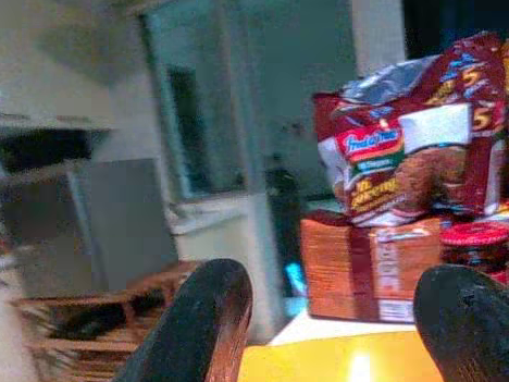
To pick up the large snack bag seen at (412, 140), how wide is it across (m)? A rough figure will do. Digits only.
0.18
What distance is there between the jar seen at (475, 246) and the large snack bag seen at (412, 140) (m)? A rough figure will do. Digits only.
0.12
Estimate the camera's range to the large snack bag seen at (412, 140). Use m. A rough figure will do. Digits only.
0.42
